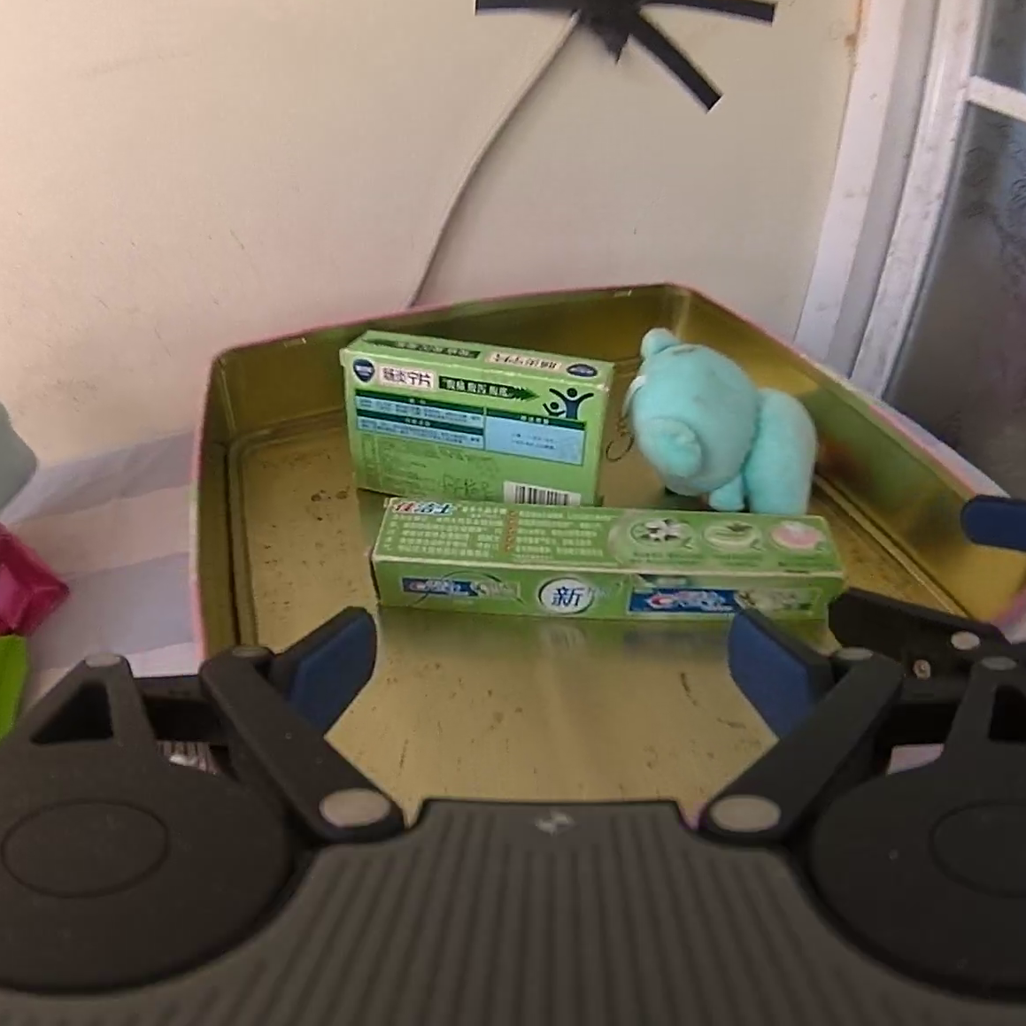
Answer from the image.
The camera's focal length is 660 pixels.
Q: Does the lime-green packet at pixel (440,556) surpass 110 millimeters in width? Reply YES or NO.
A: NO
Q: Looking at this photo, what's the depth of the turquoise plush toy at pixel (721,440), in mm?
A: 279 millimeters
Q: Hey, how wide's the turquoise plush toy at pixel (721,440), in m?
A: 0.061 meters
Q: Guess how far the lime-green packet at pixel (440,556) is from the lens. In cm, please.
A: 25.2 centimeters
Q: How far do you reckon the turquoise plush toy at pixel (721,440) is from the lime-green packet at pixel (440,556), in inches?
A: 5.0 inches
